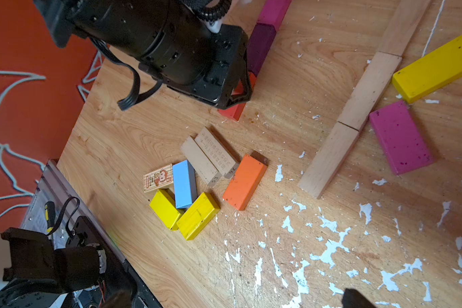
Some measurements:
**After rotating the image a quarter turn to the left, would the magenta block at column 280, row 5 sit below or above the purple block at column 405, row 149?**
below

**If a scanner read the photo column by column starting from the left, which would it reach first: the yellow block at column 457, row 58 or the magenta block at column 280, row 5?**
the magenta block

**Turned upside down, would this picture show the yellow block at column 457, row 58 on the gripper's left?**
yes

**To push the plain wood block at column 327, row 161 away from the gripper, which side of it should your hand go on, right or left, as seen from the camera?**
left

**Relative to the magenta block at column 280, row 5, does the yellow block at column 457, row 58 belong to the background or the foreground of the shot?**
the foreground

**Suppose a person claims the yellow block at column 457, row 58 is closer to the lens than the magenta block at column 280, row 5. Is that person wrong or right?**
right

